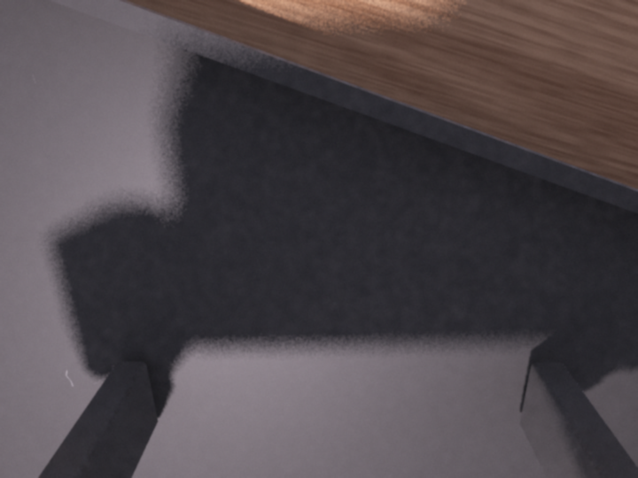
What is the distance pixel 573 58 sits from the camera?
4.11 inches

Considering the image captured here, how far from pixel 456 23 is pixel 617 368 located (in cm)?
10.7

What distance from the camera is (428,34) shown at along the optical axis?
103 millimetres

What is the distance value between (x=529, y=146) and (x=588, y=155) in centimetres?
1.5

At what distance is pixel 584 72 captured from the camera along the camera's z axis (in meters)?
0.105

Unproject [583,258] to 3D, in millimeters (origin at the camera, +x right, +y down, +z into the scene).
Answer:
(69, 5, 119)

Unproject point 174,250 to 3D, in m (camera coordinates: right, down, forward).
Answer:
(-0.038, 0.003, 0.120)

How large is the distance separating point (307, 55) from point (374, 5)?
18mm

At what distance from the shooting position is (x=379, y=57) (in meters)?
0.105

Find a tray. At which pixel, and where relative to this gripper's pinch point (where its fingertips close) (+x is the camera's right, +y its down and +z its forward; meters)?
(287, 261), offset (-0.013, -0.039, -0.012)

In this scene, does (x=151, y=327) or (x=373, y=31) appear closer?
(x=373, y=31)

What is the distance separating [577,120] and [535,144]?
0.011 meters

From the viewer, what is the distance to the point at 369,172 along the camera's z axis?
0.366 feet

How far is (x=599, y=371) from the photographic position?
0.133 metres

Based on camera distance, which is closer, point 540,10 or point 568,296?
point 540,10

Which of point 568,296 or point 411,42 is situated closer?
point 411,42

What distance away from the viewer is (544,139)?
0.111m

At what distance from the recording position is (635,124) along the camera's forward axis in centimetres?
11.0
